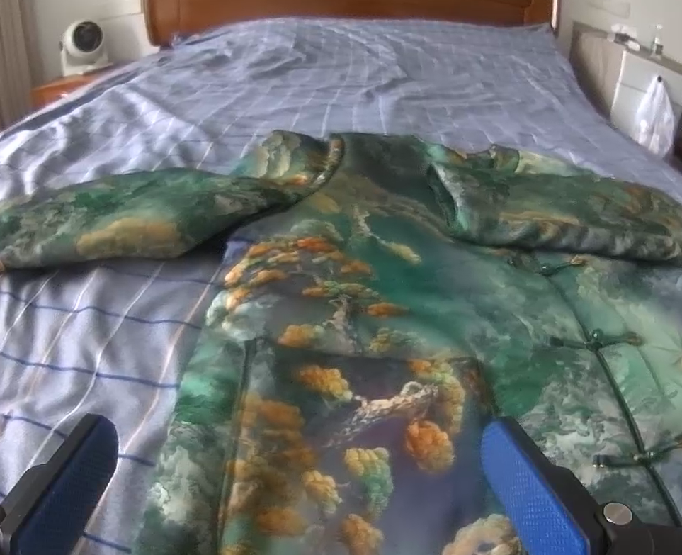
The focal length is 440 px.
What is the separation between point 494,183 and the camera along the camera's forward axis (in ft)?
1.487

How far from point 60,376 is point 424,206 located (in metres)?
0.362

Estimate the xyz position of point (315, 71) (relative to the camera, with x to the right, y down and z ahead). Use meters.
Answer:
(-0.061, -0.576, 1.135)

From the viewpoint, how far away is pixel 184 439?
0.194 m

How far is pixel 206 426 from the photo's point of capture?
0.661ft

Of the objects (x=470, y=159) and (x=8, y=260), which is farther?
(x=470, y=159)

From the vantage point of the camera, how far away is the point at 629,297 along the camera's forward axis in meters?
0.322

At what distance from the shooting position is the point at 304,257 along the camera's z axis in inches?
12.70

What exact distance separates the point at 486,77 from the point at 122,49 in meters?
1.692

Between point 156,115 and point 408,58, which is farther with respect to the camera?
point 408,58

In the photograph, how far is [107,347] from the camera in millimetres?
268

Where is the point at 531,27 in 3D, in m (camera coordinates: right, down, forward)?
(0.873, -1.111, 1.593)

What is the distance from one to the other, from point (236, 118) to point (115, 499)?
0.653 metres

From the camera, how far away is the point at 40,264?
0.314 meters

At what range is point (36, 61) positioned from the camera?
5.566 feet

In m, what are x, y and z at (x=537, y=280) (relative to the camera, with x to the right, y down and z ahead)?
(0.164, 0.001, 0.341)

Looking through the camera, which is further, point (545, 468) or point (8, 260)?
point (8, 260)

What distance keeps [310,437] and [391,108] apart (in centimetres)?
73.9

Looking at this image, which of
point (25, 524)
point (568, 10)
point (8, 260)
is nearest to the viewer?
point (25, 524)

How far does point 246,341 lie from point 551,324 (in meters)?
0.212

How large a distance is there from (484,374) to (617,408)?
0.325 ft

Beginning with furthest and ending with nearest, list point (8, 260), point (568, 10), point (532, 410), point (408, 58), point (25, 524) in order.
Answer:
point (568, 10) → point (408, 58) → point (8, 260) → point (532, 410) → point (25, 524)

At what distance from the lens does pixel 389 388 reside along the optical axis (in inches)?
9.20
